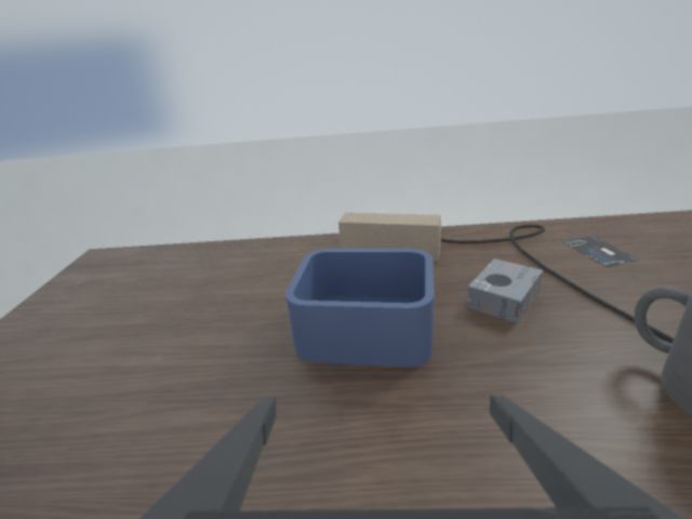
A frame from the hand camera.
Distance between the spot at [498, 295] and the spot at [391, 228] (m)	0.192
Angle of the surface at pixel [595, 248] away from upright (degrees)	90
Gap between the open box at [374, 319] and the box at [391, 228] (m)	0.105
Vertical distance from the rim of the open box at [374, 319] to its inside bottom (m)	0.065
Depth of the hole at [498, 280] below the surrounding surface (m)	0.012
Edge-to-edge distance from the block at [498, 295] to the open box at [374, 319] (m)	0.044
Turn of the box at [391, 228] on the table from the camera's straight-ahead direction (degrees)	72
